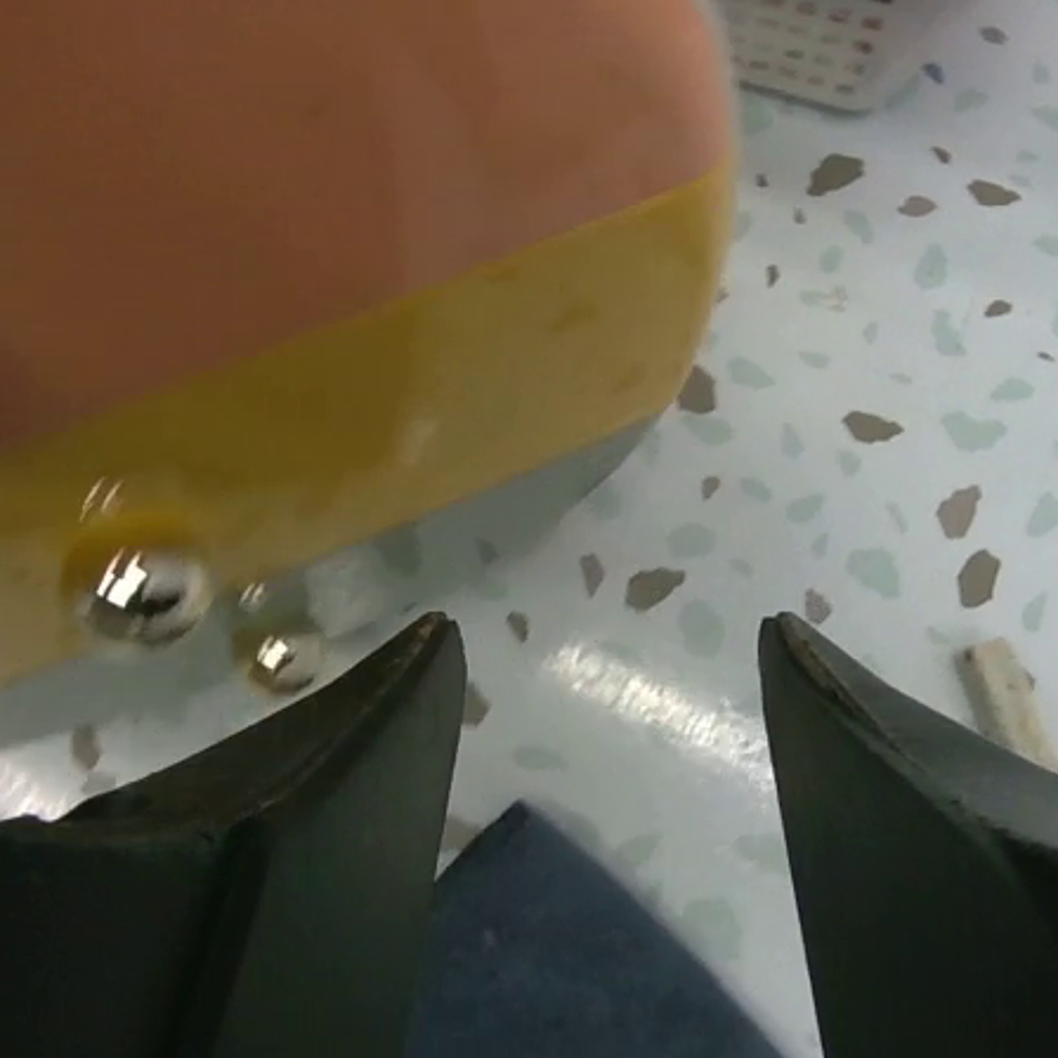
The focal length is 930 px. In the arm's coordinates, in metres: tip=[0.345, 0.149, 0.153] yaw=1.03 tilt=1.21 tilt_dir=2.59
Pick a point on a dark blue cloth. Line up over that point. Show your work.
Dark blue cloth: pixel (553, 978)
Spot straight below the gripper: (602, 734)
Offset right in the image ≈ -0.013 m
Offset up in the image ≈ -0.066 m
Image right, in the arm's axes = (cos(yaw), sin(yaw)) = (cos(1.03), sin(1.03)) = (0.515, 0.857)
Image up, in the arm's axes = (-sin(yaw), cos(yaw)) = (-0.857, 0.515)
Move = offset right × image right + offset up × image up = -0.013 × (0.515, 0.857) + (-0.066) × (-0.857, 0.515) = (0.050, -0.045) m
Target = tip + move = (0.345, 0.149) + (0.050, -0.045) = (0.395, 0.104) m
Distance to move = √(0.050² + (-0.045)²) = 0.067 m
Already lined up (within 0.02 m)? 0.067 ≥ 0.02, so no
